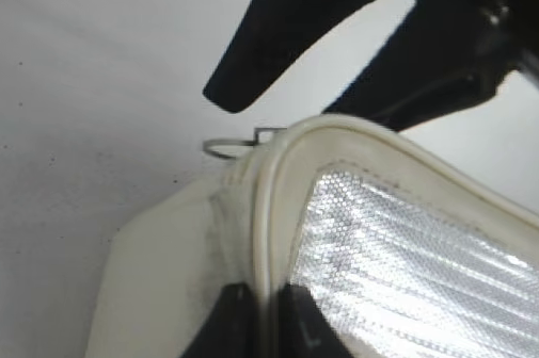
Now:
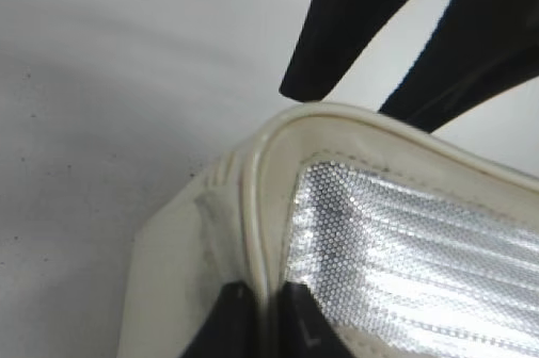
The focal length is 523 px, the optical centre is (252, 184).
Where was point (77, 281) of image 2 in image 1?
[48, 277]
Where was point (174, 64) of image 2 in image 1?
[168, 70]
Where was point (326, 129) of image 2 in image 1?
[345, 140]
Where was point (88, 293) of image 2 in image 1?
[58, 290]
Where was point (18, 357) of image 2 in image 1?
out of view
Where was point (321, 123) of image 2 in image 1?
[342, 134]
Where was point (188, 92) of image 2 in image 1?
[179, 98]
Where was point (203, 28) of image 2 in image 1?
[199, 38]
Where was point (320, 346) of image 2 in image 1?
on the gripper
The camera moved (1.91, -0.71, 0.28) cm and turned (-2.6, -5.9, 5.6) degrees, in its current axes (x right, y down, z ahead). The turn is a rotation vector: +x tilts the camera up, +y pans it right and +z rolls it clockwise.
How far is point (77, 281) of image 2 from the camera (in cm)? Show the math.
Match in image 1: (48, 277)
Lens distortion: small
Without the rotation = (48, 277) rotated by (2.6, 5.9, -5.6) degrees = (117, 266)
Disparity in x = 117 - 77 = 40 px
Pixels from centre = 117 - 252 = -135 px
Depth = (focal length * move right - pixels from centre * move ahead) / disparity = (523 * 1.91 - (-135) * 0.28) / 40 = (998.93 - (-37.8)) / 40 = 1036.73 / 40 = 25.9 cm
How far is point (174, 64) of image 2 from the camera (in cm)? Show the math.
Match in image 1: (168, 70)
Lens distortion: small
Without the rotation = (168, 70) rotated by (2.6, 5.9, -5.6) degrees = (210, 53)
Disparity in x = 210 - 174 = 36 px
Pixels from centre = 210 - 252 = -42 px
Depth = (focal length * move right - pixels from centre * move ahead) / disparity = (523 * 1.91 - (-42) * 0.28) / 36 = (998.93 - (-11.76)) / 36 = 1010.69 / 36 = 28.1 cm
